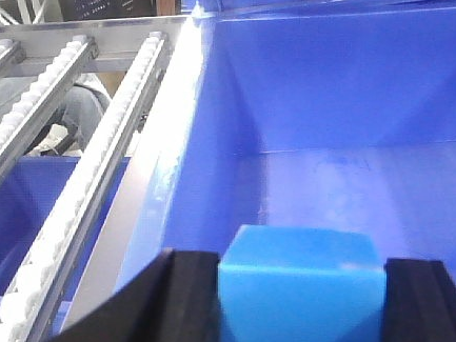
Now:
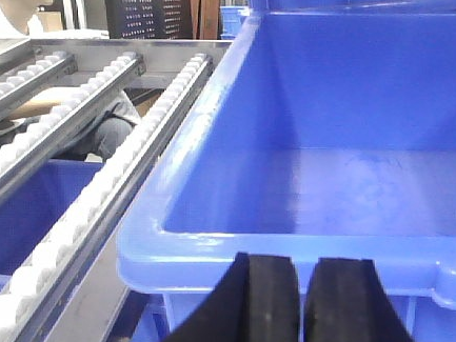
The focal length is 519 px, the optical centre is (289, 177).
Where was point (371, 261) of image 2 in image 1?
on the gripper
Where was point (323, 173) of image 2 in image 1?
[292, 182]
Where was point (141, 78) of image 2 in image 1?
[95, 61]
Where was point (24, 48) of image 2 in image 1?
out of view
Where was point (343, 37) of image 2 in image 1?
[302, 40]
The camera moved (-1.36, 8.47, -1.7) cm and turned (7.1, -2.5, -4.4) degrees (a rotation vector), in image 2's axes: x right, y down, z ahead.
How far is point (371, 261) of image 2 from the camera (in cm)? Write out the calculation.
Match in image 1: it moves with the camera, so can't triangulate
Depth: about 11.5 cm
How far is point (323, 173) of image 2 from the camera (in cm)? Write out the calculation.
Match in image 1: (292, 182)
Lens distortion: small
Without the rotation = (292, 182) rotated by (-7.1, 2.5, 4.4) degrees = (312, 248)
Shift in y = 248 - 173 = 75 px
Pixels from centre = 248 - 177 = 71 px
Depth = (focal length * move down - pixels from centre * move ahead) / shift = (519 * 8.47 - 71 * (-1.7)) / 75 = (4395.93 - (-120.7)) / 75 = 4516.63 / 75 = 60.2 cm
